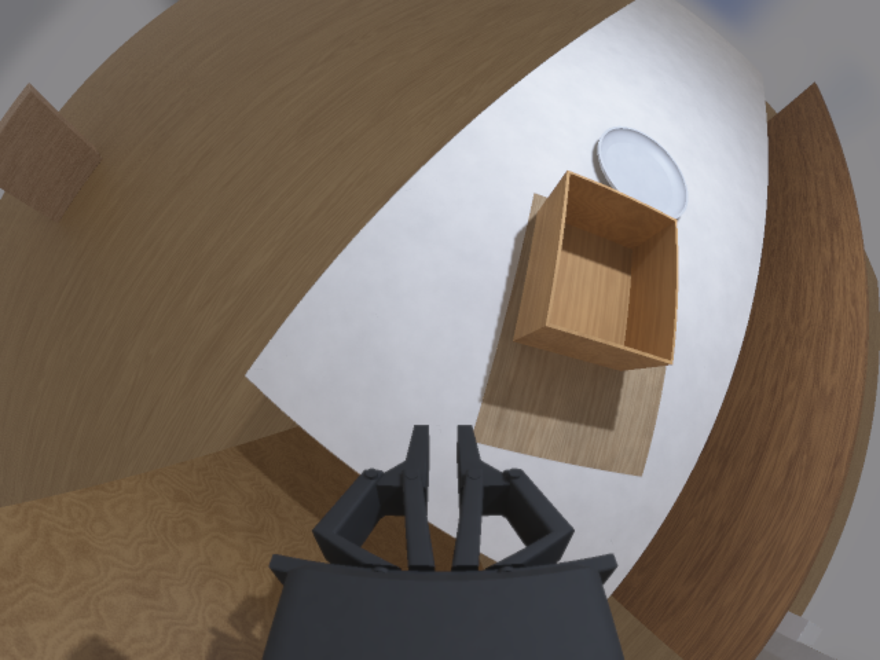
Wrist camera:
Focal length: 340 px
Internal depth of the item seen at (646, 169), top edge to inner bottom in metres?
0.019 m.
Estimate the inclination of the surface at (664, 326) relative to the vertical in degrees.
0°.
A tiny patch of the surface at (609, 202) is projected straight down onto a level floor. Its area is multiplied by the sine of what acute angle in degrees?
0°.
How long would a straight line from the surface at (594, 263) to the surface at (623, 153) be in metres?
0.237 m.
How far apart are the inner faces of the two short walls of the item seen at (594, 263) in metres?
0.175 m.
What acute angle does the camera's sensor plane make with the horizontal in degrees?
11°.
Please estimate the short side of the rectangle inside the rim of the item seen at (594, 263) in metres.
0.151 m.
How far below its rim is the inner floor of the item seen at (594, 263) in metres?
0.101 m.
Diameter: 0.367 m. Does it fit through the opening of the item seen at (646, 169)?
No.
